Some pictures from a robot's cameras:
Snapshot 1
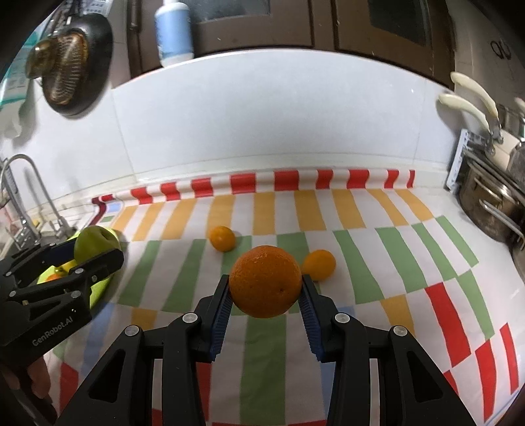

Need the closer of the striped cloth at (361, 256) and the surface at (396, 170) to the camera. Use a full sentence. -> Of the striped cloth at (361, 256) and the surface at (396, 170), the lower depth value goes to the striped cloth at (361, 256).
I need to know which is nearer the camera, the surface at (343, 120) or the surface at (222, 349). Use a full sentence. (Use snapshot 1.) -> Measured from the camera, the closer of the surface at (343, 120) and the surface at (222, 349) is the surface at (222, 349).
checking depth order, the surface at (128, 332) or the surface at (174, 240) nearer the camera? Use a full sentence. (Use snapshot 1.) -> For the surface at (128, 332) versus the surface at (174, 240), closer to the camera is the surface at (128, 332).
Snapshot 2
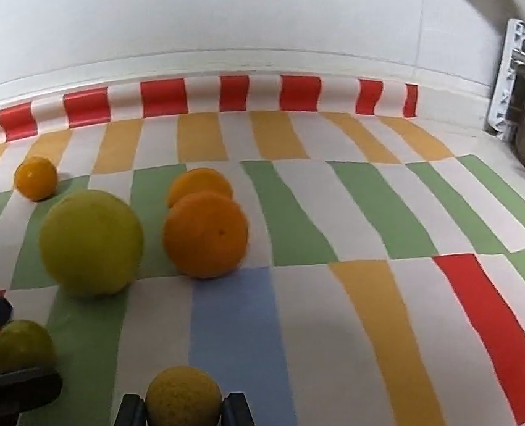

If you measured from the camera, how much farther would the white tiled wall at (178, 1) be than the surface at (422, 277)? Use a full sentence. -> Subtracting the depth of the surface at (422, 277) from that of the white tiled wall at (178, 1) gives 4.9 in.
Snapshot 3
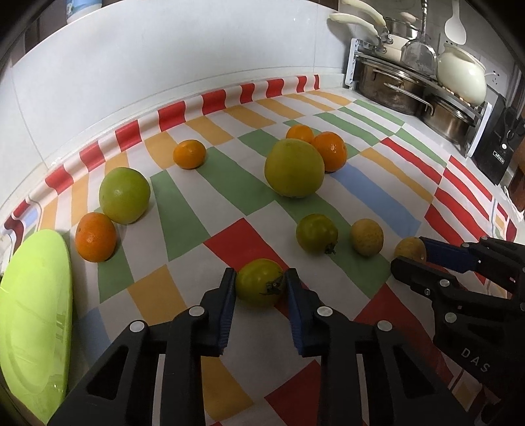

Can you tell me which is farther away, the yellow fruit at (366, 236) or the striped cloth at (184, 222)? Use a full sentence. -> Ranking the yellow fruit at (366, 236) and the striped cloth at (184, 222) by depth, the farther comes out as the striped cloth.
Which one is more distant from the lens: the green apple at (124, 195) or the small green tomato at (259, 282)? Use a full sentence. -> Of the pair the green apple at (124, 195) and the small green tomato at (259, 282), the one farther out is the green apple.
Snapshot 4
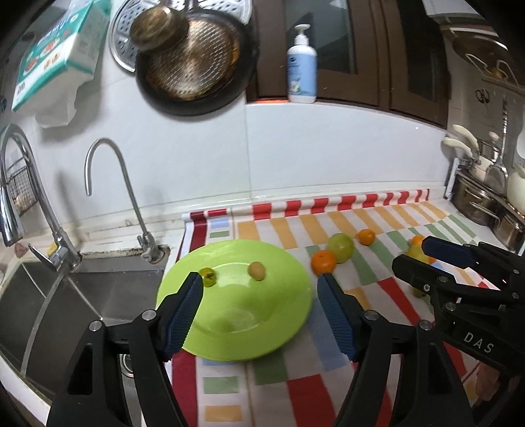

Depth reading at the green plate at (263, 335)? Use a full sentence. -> The estimated depth of the green plate at (263, 335) from the camera is 8.4 in.
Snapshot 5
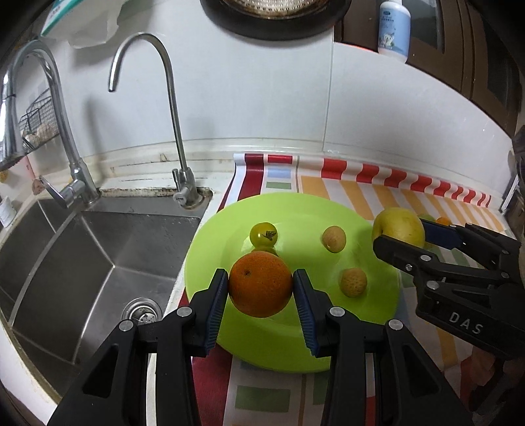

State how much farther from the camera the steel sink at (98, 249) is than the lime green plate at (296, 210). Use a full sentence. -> Along the optical axis, the steel sink at (98, 249) lies beyond the lime green plate at (296, 210) by 5.0 in.
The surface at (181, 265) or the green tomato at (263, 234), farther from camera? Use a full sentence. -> Looking at the surface at (181, 265) and the green tomato at (263, 234), the one further back is the surface at (181, 265).
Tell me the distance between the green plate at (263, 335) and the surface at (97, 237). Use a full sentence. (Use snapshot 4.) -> Going straight from the green plate at (263, 335) to the surface at (97, 237) covers 19.4 in.
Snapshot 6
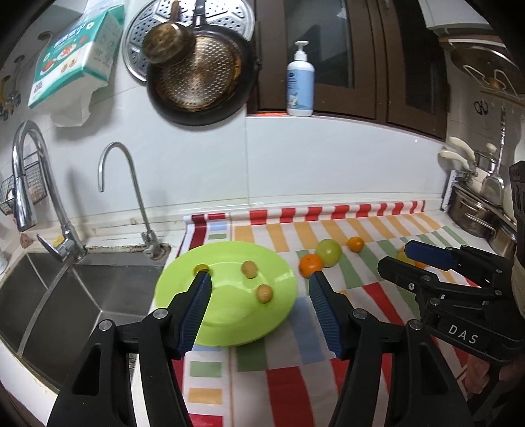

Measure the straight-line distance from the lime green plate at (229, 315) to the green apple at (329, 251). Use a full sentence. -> Between the lime green plate at (229, 315) and the green apple at (329, 251), the distance is 7.6 in.
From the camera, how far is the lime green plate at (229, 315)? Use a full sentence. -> Along the camera's viewing axis, the lime green plate at (229, 315) is 10.2 in out.
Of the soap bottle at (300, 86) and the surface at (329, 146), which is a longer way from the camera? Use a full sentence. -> Of the soap bottle at (300, 86) and the surface at (329, 146), the one farther from the camera is the surface at (329, 146).
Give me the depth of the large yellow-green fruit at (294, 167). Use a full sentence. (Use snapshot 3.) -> The large yellow-green fruit at (294, 167) has a depth from the camera of 5.6 in.
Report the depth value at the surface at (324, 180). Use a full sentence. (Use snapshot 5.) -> Looking through the camera, the surface at (324, 180) is about 13.5 in away.
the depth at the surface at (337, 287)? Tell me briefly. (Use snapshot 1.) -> The surface at (337, 287) is at a depth of 8.0 in.
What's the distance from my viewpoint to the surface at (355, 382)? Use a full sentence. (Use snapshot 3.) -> Relative to the camera, the surface at (355, 382) sits at a depth of 1.6 in.
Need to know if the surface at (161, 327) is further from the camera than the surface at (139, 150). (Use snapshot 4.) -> no
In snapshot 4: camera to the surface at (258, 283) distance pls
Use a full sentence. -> The camera sees the surface at (258, 283) at a depth of 11.5 in.
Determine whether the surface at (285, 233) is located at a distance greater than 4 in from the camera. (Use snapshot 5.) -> yes
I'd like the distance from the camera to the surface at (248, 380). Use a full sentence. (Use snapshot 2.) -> The distance from the camera to the surface at (248, 380) is 5.5 in.
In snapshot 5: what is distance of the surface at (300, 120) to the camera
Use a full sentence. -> The camera sees the surface at (300, 120) at a depth of 12.0 in.
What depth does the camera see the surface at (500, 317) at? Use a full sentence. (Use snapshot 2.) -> The distance from the camera to the surface at (500, 317) is 7.1 in.
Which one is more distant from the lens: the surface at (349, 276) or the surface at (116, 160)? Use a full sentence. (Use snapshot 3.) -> Comparing the surface at (116, 160) and the surface at (349, 276), the more distant object is the surface at (116, 160).
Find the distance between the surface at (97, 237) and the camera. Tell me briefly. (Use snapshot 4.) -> The scene depth at the surface at (97, 237) is 16.3 in.
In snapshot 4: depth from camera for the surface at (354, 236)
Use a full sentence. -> The range from the camera to the surface at (354, 236) is 15.1 in.
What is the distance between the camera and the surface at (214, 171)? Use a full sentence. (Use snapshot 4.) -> Relative to the camera, the surface at (214, 171) sits at a depth of 15.8 in.
